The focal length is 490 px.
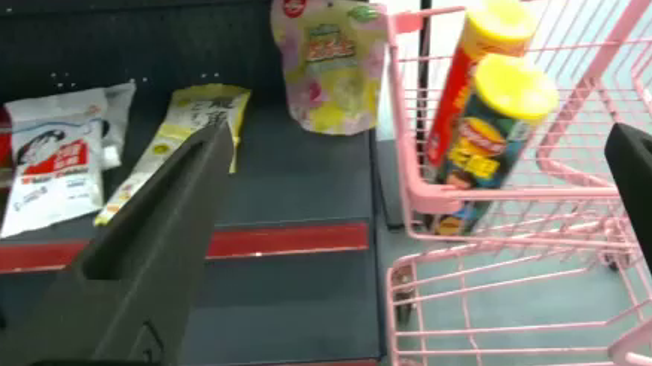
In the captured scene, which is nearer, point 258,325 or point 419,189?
point 419,189

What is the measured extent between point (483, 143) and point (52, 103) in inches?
26.48

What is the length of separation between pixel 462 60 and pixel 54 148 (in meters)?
0.601

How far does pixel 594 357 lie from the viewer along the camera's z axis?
102.5 centimetres

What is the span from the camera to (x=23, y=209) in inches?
28.52

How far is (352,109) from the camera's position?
2.424ft

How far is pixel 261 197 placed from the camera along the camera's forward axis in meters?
0.716

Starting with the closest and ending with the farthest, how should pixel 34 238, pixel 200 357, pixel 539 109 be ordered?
pixel 539 109 → pixel 34 238 → pixel 200 357

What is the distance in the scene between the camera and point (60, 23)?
0.779 meters

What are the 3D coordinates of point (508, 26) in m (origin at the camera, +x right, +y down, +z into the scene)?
(0.171, -0.147, 0.436)

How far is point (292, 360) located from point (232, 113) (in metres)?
0.485

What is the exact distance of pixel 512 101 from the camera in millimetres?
370

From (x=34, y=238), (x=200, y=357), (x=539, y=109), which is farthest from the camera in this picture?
(x=200, y=357)

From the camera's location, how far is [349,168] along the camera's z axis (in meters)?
0.734

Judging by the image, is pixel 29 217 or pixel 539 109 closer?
pixel 539 109

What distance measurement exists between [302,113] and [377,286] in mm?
436

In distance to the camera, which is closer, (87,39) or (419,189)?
(419,189)

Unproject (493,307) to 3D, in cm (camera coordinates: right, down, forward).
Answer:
(38.8, 28.8, 110.9)

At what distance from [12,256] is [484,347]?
34.52 inches

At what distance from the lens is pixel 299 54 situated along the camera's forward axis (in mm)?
718

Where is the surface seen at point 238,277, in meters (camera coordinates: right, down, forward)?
(-0.180, 0.199, 1.072)

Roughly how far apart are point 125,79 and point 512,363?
94.5 centimetres

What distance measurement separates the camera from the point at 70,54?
0.821 m
